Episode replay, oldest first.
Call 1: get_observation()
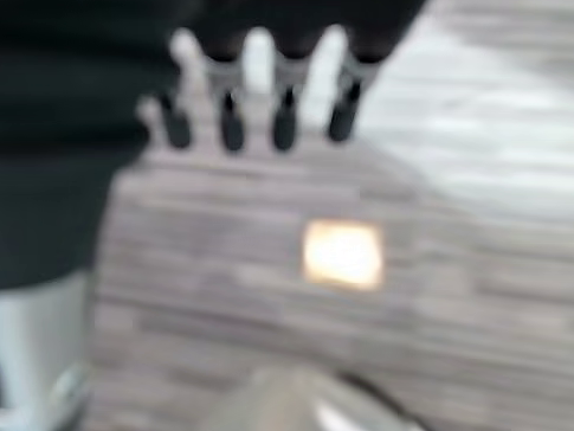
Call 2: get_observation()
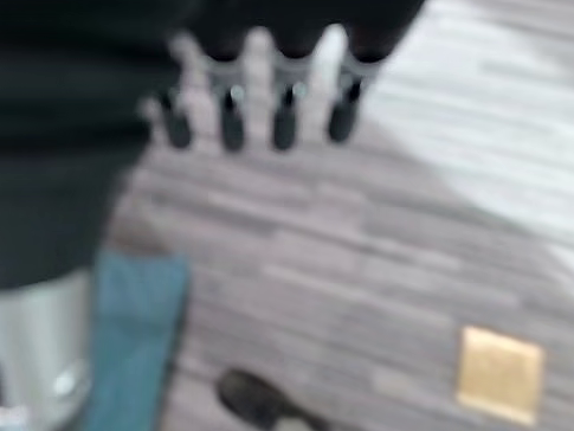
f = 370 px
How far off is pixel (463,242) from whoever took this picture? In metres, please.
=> ~0.598 m
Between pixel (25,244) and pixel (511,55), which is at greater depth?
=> pixel (511,55)
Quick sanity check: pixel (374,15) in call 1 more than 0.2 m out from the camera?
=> no
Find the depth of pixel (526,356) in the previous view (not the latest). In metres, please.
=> ~0.520 m
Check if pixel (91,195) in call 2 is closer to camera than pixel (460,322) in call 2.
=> yes
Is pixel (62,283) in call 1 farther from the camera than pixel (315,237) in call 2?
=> no
